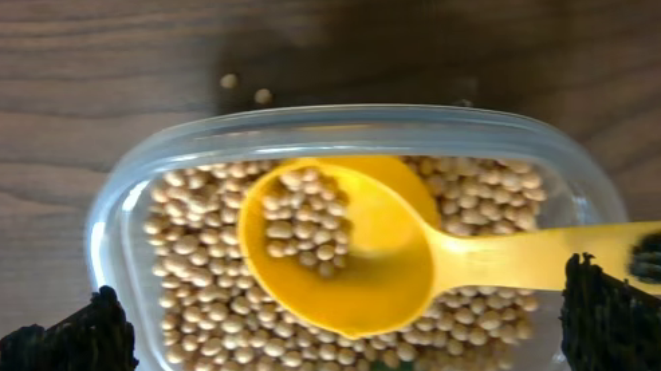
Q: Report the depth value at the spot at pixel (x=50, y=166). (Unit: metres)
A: 0.204 metres
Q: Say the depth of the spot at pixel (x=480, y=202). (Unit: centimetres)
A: 15.5 centimetres
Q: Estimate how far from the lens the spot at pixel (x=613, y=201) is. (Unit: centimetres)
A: 12.2 centimetres
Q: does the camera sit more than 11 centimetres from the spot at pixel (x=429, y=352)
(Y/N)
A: Y
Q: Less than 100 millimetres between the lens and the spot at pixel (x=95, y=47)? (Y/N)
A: N
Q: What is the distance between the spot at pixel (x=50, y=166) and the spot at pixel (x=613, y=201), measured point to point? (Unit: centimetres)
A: 22.8 centimetres
